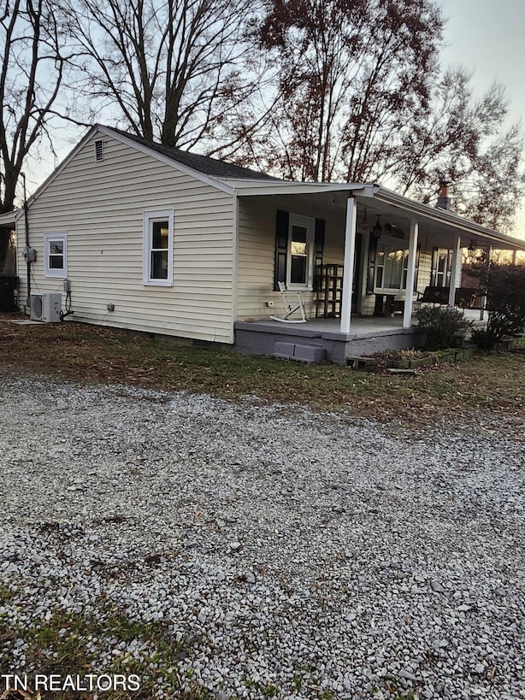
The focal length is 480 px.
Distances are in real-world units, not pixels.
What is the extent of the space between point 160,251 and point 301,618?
8344 millimetres

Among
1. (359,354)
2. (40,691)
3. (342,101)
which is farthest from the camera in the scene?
(342,101)

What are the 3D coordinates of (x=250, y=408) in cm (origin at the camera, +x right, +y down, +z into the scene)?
(-12, 61, 499)

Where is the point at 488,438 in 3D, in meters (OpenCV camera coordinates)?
(2.04, 0.79, 4.37)

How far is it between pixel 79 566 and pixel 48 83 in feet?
68.4

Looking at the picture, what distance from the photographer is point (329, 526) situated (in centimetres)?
264

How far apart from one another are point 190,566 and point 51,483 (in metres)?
1.27

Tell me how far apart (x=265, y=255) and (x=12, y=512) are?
22.3 feet

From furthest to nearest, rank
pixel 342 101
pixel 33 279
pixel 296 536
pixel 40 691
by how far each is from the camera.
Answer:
pixel 342 101
pixel 33 279
pixel 296 536
pixel 40 691

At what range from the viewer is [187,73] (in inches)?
754

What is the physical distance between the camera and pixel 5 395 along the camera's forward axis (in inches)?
202

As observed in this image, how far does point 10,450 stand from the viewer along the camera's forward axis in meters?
3.54

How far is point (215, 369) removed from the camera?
6.89m

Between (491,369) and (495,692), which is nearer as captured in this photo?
(495,692)

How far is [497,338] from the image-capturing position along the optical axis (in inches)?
392

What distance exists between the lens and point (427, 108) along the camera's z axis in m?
19.4

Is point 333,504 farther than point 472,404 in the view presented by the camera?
No

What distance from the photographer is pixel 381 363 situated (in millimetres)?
7372

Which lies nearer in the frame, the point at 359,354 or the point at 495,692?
the point at 495,692

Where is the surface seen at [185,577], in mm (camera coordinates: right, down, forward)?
(-343, 1007, 2135)

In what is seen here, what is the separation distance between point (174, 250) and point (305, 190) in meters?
3.10

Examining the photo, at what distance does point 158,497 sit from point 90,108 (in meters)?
20.1

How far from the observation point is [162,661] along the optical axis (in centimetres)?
166
